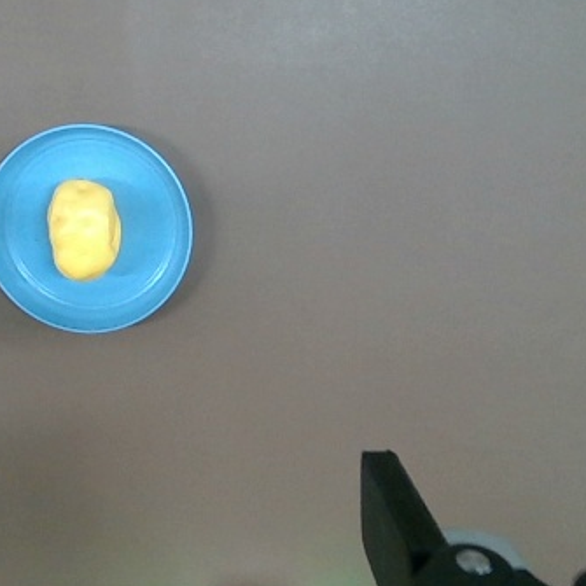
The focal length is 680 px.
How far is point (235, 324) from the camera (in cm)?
66.4
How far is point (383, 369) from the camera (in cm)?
66.9
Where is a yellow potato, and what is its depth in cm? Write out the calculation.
Location: (84, 224)
Endpoints: (83, 181), (83, 280)
Apparent size = 280 - 181 = 99 px
True size ~ 8.9 cm
Distance = focal length * true size / apparent size = 680 * 8.9 / 99 = 61.1 cm
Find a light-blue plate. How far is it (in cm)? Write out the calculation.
Location: (104, 154)
Endpoints: (86, 125), (86, 331)
Apparent size = 331 - 125 = 206 px
True size ~ 19.5 cm
Distance = focal length * true size / apparent size = 680 * 19.5 / 206 = 64.4 cm
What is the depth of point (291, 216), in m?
0.644
